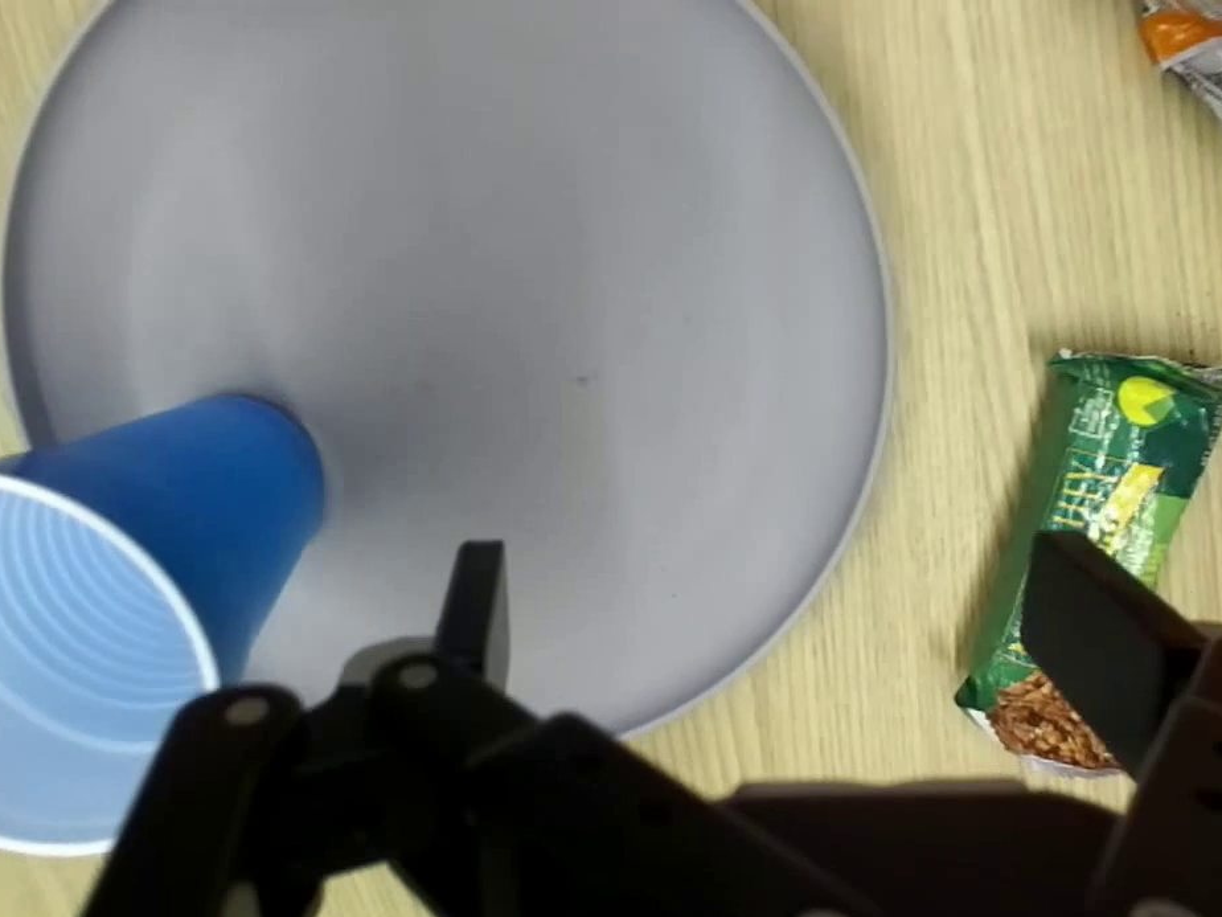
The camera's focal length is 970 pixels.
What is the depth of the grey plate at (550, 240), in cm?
29.1
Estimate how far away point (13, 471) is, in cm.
19.1
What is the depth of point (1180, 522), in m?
0.270
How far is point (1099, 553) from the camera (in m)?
0.146
